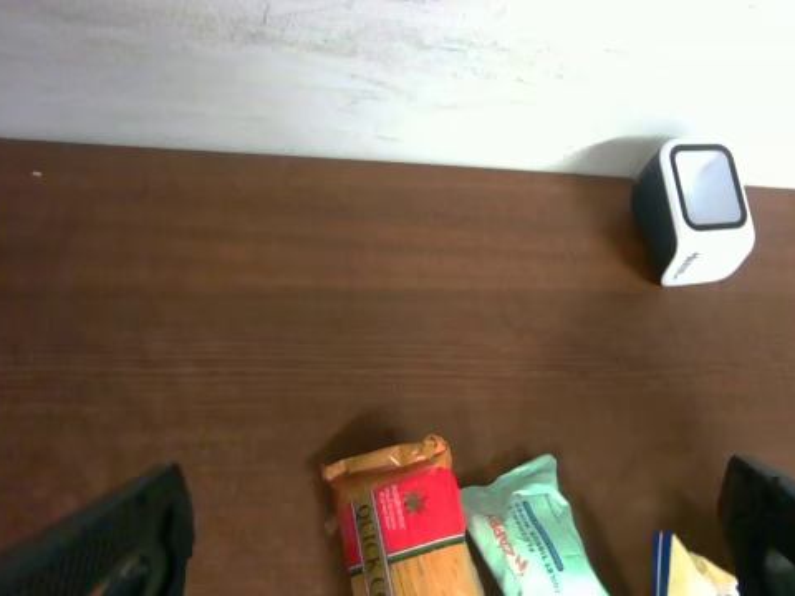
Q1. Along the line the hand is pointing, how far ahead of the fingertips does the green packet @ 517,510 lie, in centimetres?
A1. 19.3 centimetres from the fingertips.

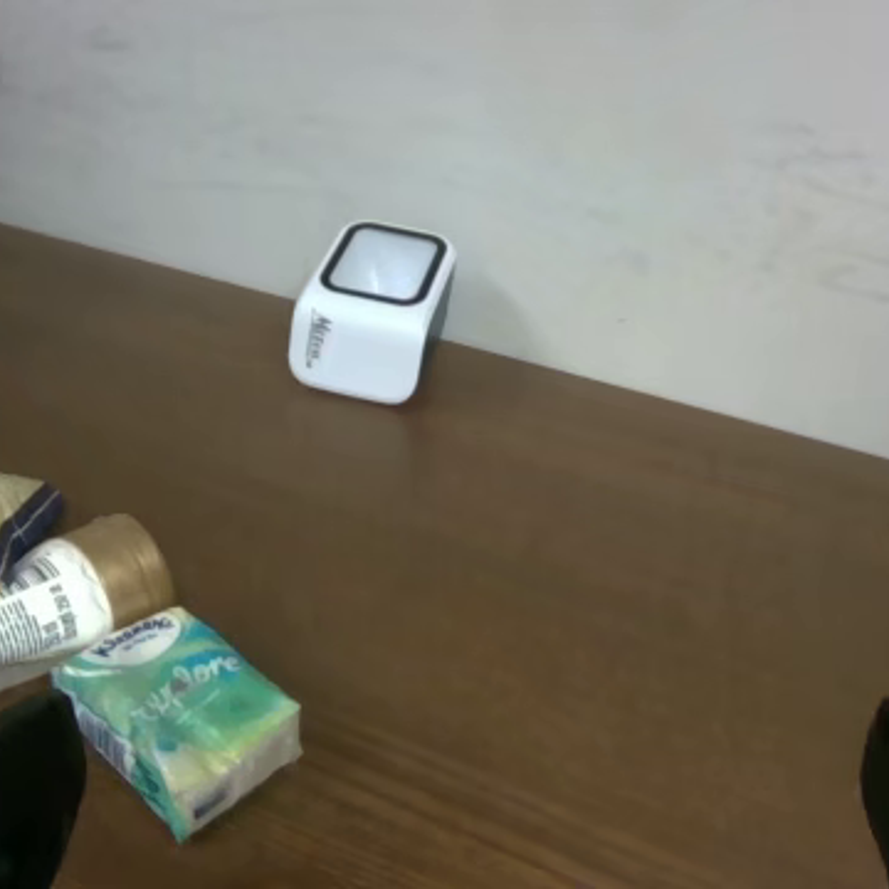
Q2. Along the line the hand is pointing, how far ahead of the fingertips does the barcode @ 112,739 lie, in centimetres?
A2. 12.5 centimetres from the fingertips.

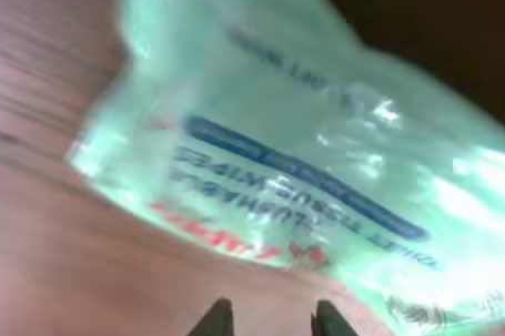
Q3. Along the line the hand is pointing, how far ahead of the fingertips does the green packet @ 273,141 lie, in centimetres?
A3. 1.5 centimetres from the fingertips.

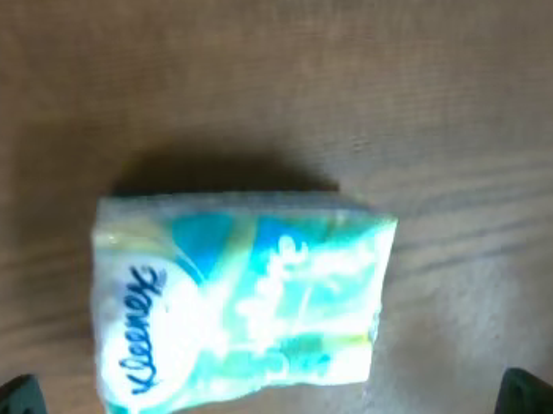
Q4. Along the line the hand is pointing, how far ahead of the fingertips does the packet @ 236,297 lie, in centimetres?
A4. 3.4 centimetres from the fingertips.

